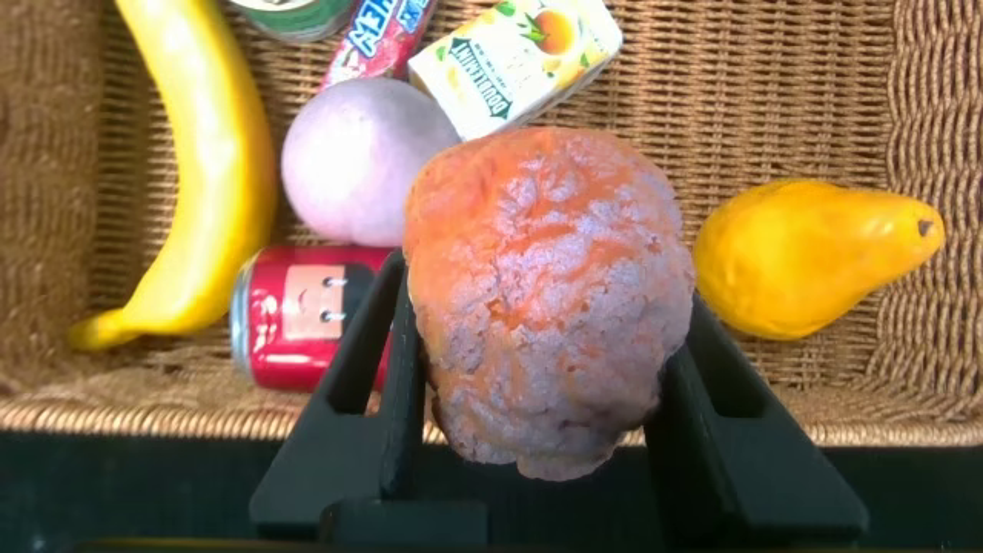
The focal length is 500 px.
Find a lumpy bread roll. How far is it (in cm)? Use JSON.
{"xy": [541, 292], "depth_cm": 8.4}
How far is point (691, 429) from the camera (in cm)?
8.5
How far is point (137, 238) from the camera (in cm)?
22.2
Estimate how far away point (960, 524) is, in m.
0.271
